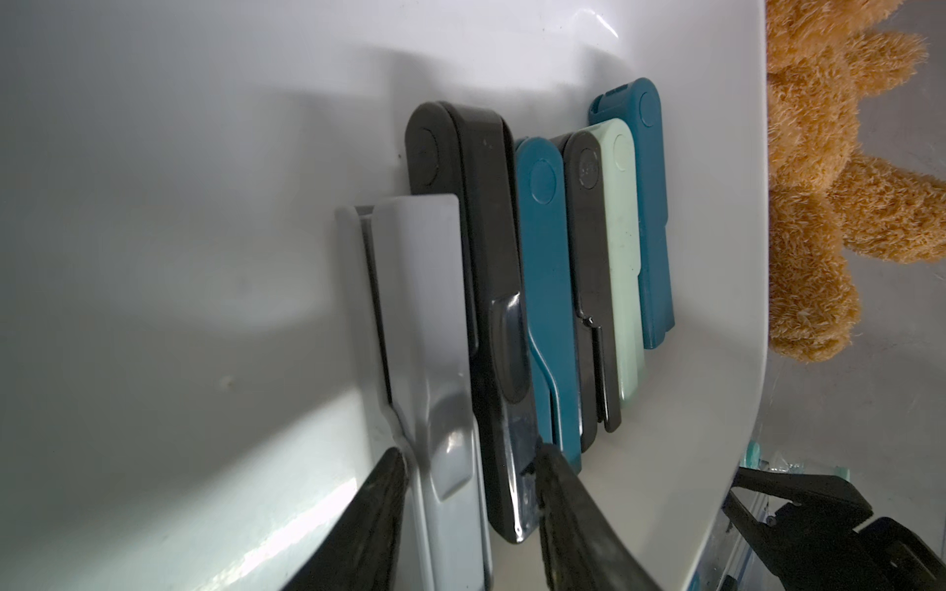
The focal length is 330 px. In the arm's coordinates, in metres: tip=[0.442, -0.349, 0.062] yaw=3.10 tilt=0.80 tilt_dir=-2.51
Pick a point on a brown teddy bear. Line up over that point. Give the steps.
Brown teddy bear: at (842, 200)
Going straight down, the gripper lands at: (470, 469)
Error right in the picture ~ 0.348 m
Error up in the picture ~ 0.113 m
Picture right, in the arm's axes = (cos(yaw), sin(yaw)) = (cos(3.10), sin(3.10)) = (-0.999, 0.042)
Picture up, in the arm's axes = (-sin(yaw), cos(yaw)) = (-0.042, -0.999)
Move = error right * picture right + error up * picture up = 0.348 * (-0.999, 0.042) + 0.113 * (-0.042, -0.999) = (-0.352, -0.098) m
New position = tip + move = (0.442, -0.349) + (-0.352, -0.098) = (0.090, -0.447) m
Length of the move = sqrt((-0.352)**2 + (-0.098)**2) = 0.365 m
Lined up before moving (within 0.02 m)? 0.365 >= 0.02, so no
